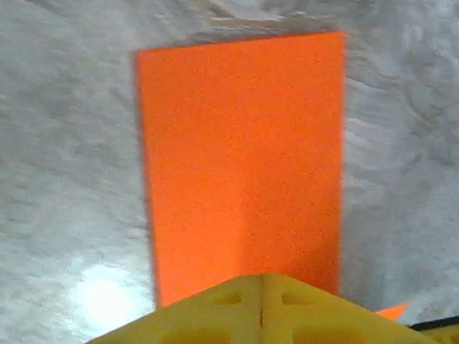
Sideways move to line up with the orange sheet at (241, 114), please. Tell me briefly.
Answer: About 0.5 centimetres to the left.
What advance is still needed to bring the fingertips level with the orange sheet at (241, 114)? Tell me briefly.
Answer: 7.1 centimetres more.
